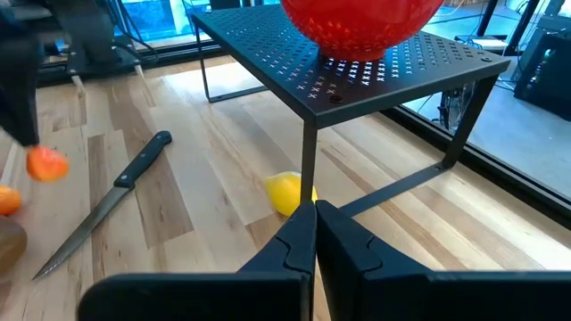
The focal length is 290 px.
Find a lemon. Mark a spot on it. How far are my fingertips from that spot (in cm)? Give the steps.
Where the fingertips would meet: pixel (319, 210), depth ≈ 10.9 cm
Lemon: pixel (285, 191), depth ≈ 28.0 cm
Ahead = object depth − fingertip depth = 28.0 − 10.9 = 17.1 cm
Right of the fingertips ≈ -1.6 cm
Down from the fingertips ≈ 1.1 cm
Distance = √(ahead² + right² + down²) = √(17.1² + (-1.6)² + 1.1²) = 17.2 cm
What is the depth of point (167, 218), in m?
0.292
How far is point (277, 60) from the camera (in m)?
0.261
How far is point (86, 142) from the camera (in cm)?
39.3
